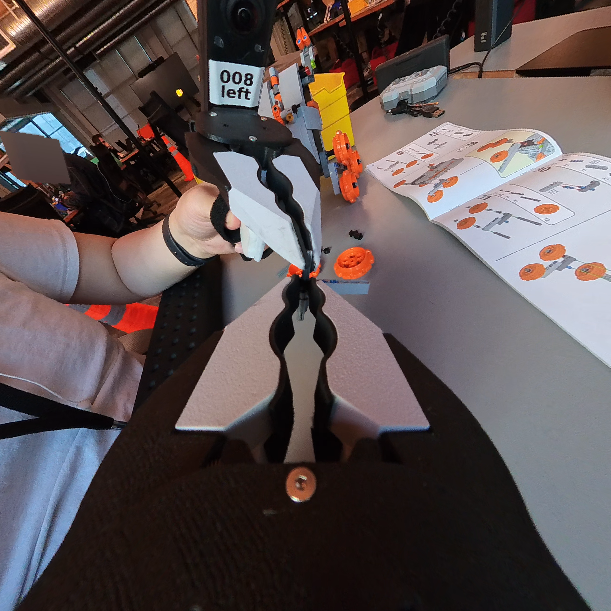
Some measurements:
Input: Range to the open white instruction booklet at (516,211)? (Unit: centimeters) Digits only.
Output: 21.0
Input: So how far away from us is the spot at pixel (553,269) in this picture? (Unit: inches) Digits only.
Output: 6.8
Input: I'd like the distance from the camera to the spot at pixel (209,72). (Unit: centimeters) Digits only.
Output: 17.8
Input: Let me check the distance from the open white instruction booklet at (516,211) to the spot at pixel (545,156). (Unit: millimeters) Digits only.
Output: 83
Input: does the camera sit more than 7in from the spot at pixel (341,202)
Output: yes
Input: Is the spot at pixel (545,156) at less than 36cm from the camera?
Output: yes
